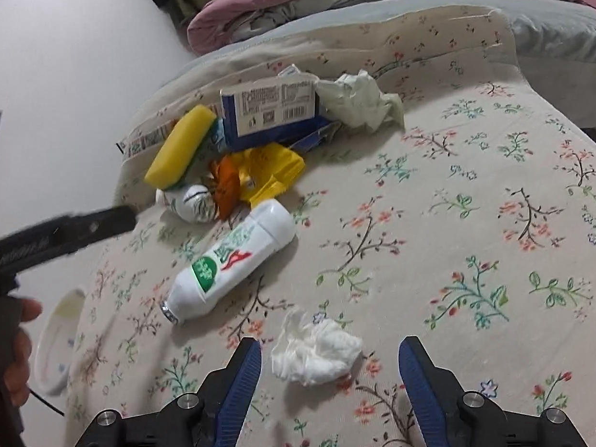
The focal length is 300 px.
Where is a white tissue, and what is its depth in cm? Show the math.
Position in the image: (308, 353)
Opposite edges: (302, 385), (329, 319)
Apparent size = √((329 - 302)² + (385 - 319)²) = 71 px
True size ≈ 3.9 cm
Distance = focal length · true size / apparent size = 300 · 3.9 / 71 = 16.5 cm
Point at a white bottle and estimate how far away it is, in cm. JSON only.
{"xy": [268, 228], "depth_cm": 19.5}
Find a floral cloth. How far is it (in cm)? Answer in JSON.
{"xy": [482, 230], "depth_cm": 17.5}
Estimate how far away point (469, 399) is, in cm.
7.4
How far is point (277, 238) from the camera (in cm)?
19.7
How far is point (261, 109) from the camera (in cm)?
22.2
